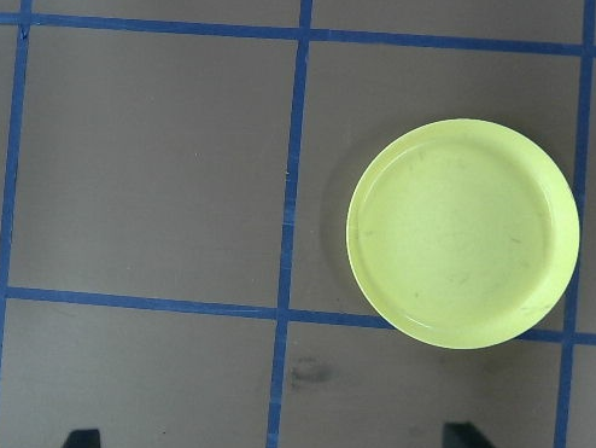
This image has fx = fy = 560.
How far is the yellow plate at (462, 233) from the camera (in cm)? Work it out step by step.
True size ~ 18.5 cm
Opposite edges: (346, 234), (579, 234)
Size in pixels = 579 - 346 = 233 px
Depth = focal length * true size / size in pixels = 560 * 18.5 / 233 = 44.5 cm
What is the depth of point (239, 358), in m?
0.474
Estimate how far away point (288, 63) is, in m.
0.472
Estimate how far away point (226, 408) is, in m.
0.474
